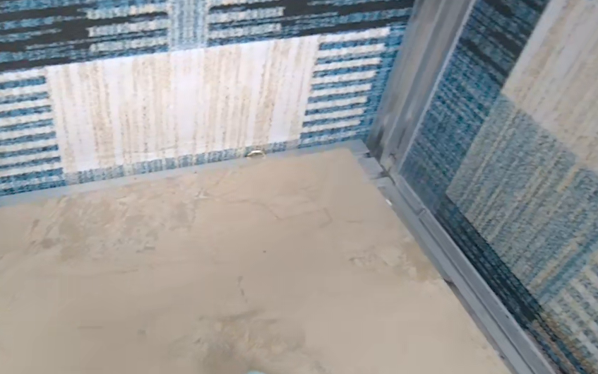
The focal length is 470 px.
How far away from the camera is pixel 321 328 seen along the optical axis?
0.378 meters

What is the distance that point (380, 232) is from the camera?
0.462m

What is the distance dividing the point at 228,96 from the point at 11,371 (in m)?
0.305

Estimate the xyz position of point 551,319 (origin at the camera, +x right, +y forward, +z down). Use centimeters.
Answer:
(19.2, 45.0, 10.2)

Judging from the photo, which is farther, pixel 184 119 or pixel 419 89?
pixel 419 89

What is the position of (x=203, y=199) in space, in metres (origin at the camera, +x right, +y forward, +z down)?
(-0.092, 0.447, 0.011)

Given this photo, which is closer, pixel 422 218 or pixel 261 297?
pixel 261 297

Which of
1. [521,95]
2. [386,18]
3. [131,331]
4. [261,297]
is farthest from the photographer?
[386,18]

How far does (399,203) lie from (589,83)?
0.172m

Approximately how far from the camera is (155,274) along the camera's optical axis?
376 millimetres

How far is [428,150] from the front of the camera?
1.819 feet

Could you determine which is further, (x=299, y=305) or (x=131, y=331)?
(x=299, y=305)

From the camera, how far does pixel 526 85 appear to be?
17.39 inches

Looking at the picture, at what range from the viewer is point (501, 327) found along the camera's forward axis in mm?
465

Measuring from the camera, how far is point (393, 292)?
0.418 m

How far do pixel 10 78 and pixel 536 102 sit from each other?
423 mm

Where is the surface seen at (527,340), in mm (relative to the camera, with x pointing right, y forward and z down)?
(184, 469, 124)

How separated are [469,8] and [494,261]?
8.26 inches

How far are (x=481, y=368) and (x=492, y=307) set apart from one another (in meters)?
0.104

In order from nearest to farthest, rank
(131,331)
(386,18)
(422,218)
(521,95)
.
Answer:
(131,331)
(521,95)
(386,18)
(422,218)

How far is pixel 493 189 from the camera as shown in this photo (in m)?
0.485

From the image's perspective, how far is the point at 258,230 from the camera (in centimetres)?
43.5

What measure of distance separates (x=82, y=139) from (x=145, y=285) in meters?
0.159
